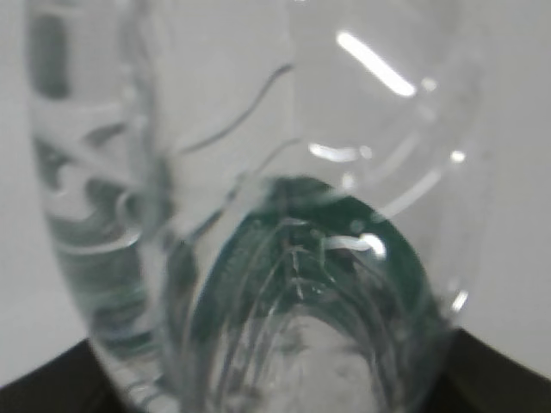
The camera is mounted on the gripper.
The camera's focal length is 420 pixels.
* **depth at the spot at pixel [51, 297]:** 30.9 cm.
* **distance from camera to the spot at pixel [498, 64]:** 35.6 cm.
* **true distance the spot at pixel [498, 64] to the spot at pixel [518, 19]:** 3.9 cm.
* **the spot at pixel [47, 344] distance from viewpoint:** 30.9 cm.
* **relative depth the spot at pixel [516, 246] wrt the spot at pixel [1, 348]:** 6.8 cm.
* **measured depth of the spot at pixel [529, 324]:** 33.2 cm.
